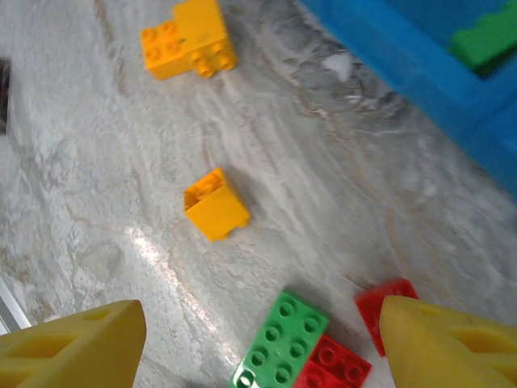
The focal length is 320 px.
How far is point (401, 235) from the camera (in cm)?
19.6
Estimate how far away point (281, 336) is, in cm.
18.1
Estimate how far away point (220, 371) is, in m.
0.203
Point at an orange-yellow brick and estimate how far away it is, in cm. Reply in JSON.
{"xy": [166, 61], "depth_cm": 22.4}
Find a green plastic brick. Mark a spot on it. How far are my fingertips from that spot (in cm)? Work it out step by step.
Where the fingertips would meet: pixel (263, 313), depth: about 9.3 cm
Green plastic brick: pixel (286, 339), depth: about 18.0 cm
Ahead = object depth - fingertip depth = 18.0 - 9.3 = 8.7 cm
Right of the fingertips: about 1.4 cm
Down from the fingertips: about 4.8 cm
Straight-line distance = sqrt(ahead^2 + right^2 + down^2) = sqrt(8.7^2 + 1.4^2 + 4.8^2) = 10.0 cm
